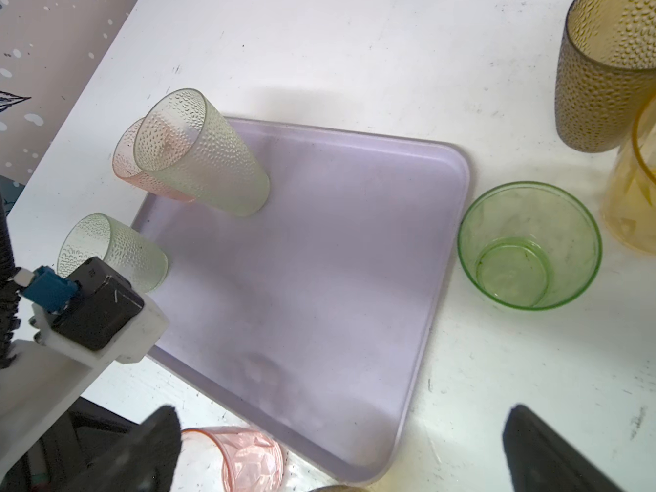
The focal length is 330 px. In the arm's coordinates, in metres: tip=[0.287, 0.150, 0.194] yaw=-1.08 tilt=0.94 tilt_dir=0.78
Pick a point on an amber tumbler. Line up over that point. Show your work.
Amber tumbler: pixel (648, 19)
Where the gripper would land: (427, 400)
Offset right in the image ≈ 0.178 m
Offset up in the image ≈ 0.217 m
Image right, in the arm's axes = (cos(yaw), sin(yaw)) = (cos(-1.08), sin(-1.08)) = (0.471, -0.882)
Image up, in the arm's axes = (-sin(yaw), cos(yaw)) = (0.882, 0.471)
Move = offset right × image right + offset up × image up = 0.178 × (0.471, -0.882) + 0.217 × (0.882, 0.471) = (0.275, -0.055) m
Goal = tip + move = (0.287, 0.150) + (0.275, -0.055) = (0.562, 0.095) m
Length of the move = √(0.275² + (-0.055)²) = 0.280 m
Already lined up (within 0.02 m)? 0.280 ≥ 0.02, so no
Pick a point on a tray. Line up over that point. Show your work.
Tray: pixel (297, 296)
Where the gripper would land: (427, 400)
Offset right in the image ≈ -0.111 m
Offset up in the image ≈ 0.084 m
Image right, in the arm's axes = (cos(yaw), sin(yaw)) = (cos(-1.08), sin(-1.08)) = (0.471, -0.882)
Image up, in the arm's axes = (-sin(yaw), cos(yaw)) = (0.882, 0.471)
Move = offset right × image right + offset up × image up = -0.111 × (0.471, -0.882) + 0.084 × (0.882, 0.471) = (0.022, 0.137) m
Goal = tip + move = (0.287, 0.150) + (0.022, 0.137) = (0.309, 0.287) m
Length of the move = √(0.022² + 0.137²) = 0.139 m
Already lined up (within 0.02 m)? 0.139 ≥ 0.02, so no
